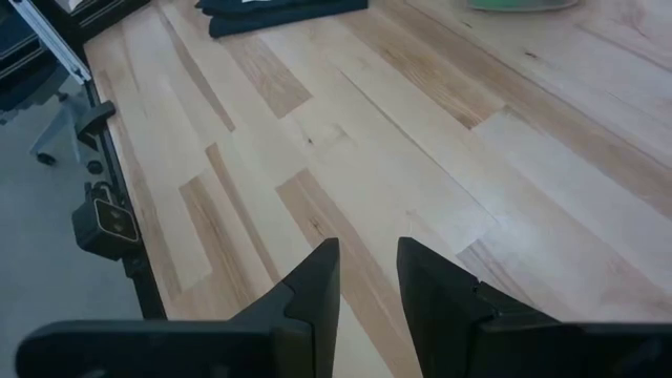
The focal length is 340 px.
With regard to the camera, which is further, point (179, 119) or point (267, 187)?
point (179, 119)

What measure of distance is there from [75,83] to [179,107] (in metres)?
0.225

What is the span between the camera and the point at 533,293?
0.783ft

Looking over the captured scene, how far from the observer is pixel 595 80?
302mm

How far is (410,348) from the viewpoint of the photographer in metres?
0.243

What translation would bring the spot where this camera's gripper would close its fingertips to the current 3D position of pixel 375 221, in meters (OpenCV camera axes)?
(0.021, 0.007, 0.184)

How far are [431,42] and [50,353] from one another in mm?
404

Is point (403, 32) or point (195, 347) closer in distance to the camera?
point (195, 347)

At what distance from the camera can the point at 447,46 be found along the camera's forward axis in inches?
14.30

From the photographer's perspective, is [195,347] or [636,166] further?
[636,166]

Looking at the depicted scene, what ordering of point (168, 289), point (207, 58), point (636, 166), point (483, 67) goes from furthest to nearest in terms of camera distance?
point (207, 58), point (483, 67), point (168, 289), point (636, 166)

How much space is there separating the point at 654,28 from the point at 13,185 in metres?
2.544

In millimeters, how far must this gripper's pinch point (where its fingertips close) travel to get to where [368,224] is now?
186

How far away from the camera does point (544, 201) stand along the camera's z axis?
26.6 cm

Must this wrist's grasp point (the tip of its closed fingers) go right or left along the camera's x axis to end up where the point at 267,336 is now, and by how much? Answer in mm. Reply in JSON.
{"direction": "left", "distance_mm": 18}

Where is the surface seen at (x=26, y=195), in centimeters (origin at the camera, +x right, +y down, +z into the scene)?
(-161.7, 2.2, 175.6)

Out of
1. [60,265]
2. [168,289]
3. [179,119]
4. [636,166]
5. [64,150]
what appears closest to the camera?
[636,166]

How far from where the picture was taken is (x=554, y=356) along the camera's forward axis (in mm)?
40

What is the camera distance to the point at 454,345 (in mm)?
66

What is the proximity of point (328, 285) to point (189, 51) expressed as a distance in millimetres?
506

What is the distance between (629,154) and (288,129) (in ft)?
0.989

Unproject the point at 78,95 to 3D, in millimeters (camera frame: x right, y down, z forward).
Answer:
(-385, -143, 500)

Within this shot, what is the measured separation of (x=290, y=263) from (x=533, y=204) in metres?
0.204

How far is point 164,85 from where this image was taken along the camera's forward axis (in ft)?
1.503

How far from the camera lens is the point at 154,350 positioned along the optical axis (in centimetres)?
3.6

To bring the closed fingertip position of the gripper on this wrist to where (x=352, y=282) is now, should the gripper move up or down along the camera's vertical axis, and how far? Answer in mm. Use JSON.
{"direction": "down", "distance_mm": 55}

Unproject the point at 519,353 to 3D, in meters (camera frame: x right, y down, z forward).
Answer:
(0.025, 0.022, 0.046)
